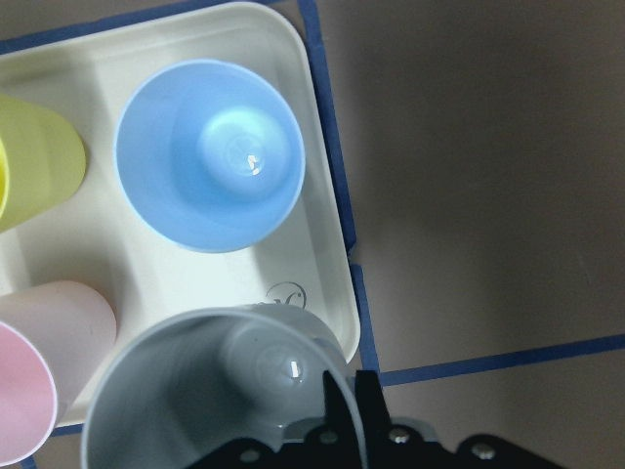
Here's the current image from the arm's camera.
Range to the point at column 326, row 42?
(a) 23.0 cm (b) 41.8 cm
a
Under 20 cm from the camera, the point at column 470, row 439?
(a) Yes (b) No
a
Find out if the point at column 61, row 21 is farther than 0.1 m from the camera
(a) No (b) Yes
b
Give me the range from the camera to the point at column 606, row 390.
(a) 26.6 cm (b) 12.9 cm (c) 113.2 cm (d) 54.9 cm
a
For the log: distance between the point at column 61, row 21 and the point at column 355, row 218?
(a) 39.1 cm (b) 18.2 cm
b
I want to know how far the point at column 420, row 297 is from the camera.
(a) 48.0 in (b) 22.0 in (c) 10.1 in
c
